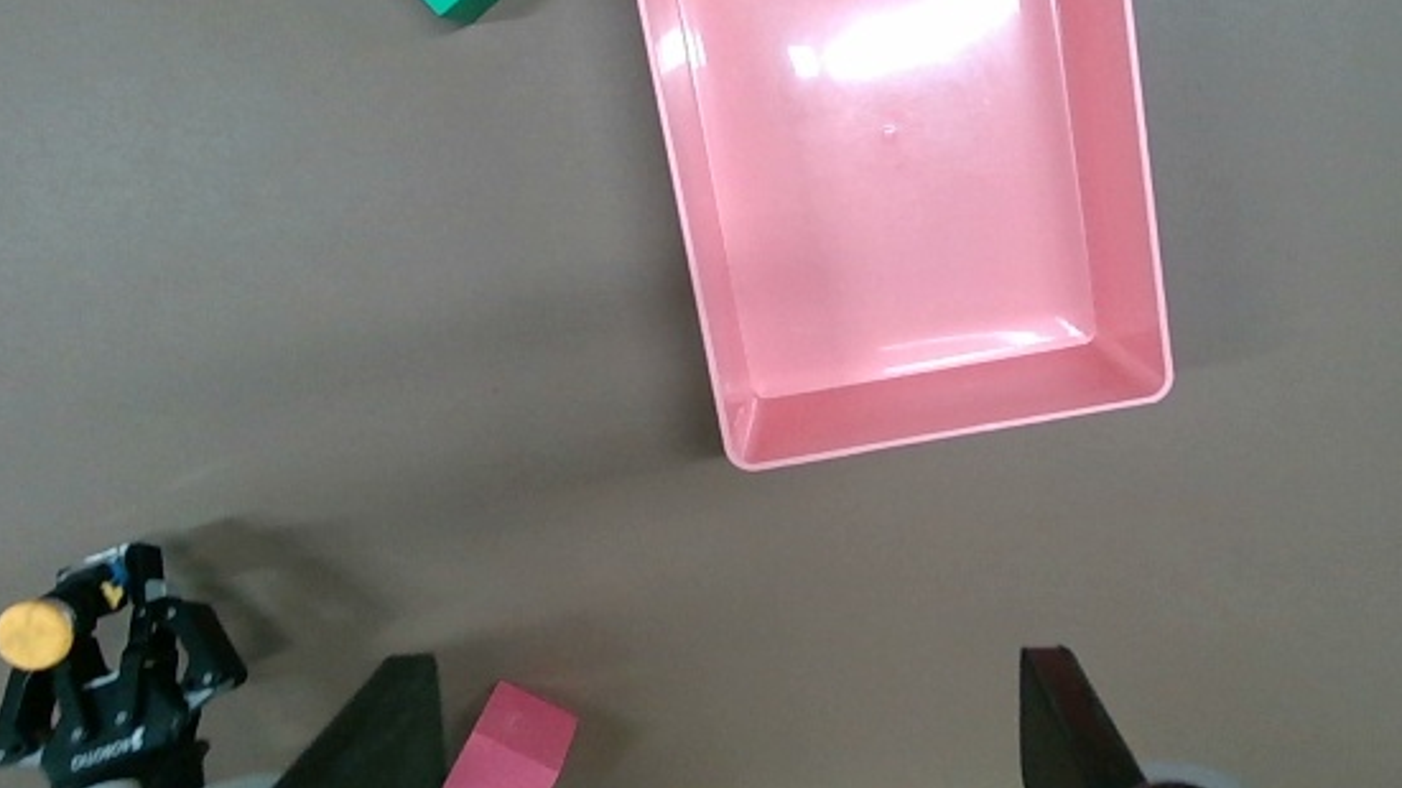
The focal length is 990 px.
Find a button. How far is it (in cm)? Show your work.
Position in the image: (29, 628)
Endpoints: (34, 600), (34, 671)
Span in pixels = 671 − 600 = 71 px
Real span ≈ 3.6 cm
Depth = focal length × real span ÷ span in pixels = 990 × 3.6 ÷ 71 = 50.2 cm
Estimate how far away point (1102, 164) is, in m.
0.56
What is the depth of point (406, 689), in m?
0.14
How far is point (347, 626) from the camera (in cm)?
65.6
